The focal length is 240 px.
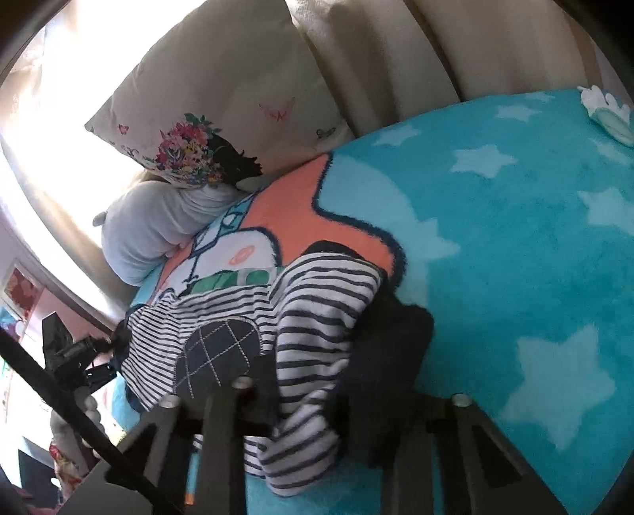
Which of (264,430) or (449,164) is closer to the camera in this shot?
(264,430)

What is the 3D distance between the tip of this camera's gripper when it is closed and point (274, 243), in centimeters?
13.0

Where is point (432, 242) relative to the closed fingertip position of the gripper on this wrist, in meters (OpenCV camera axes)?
(0.073, -0.054, 0.006)

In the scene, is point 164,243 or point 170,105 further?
point 164,243

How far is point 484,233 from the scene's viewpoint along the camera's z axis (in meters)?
0.116

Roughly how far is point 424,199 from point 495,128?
12.7 centimetres

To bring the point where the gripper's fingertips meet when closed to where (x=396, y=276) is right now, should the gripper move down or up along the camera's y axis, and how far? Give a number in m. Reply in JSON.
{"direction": "up", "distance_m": 0.034}

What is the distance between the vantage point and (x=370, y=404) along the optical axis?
70mm

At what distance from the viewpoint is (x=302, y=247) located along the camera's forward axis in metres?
0.206

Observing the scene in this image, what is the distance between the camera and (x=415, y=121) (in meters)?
0.236

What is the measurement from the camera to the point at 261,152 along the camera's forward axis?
0.284 meters

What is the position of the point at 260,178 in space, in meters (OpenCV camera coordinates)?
(-0.074, -0.135, 0.332)

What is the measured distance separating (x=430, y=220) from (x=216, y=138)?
25.6cm

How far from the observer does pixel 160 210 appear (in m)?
0.370

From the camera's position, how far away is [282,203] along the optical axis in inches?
11.01

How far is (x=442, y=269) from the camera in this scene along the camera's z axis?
0.401ft

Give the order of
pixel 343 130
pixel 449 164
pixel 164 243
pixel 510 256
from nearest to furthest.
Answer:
pixel 510 256
pixel 449 164
pixel 343 130
pixel 164 243

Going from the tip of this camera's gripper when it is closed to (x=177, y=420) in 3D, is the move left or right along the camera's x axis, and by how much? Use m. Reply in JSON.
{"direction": "left", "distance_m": 0.044}

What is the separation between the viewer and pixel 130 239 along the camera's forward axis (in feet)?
1.285

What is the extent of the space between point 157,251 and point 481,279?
0.519 m

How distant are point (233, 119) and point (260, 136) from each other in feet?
0.137

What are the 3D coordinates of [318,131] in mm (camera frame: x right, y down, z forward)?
(10, -181, 282)

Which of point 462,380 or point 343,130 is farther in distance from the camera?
point 343,130

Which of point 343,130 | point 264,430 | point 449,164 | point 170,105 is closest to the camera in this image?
point 264,430

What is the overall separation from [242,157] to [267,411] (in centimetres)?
30.0

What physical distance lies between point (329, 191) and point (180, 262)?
1.029 ft

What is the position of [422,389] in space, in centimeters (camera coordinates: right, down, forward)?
(5.0, 5.3, 9.3)
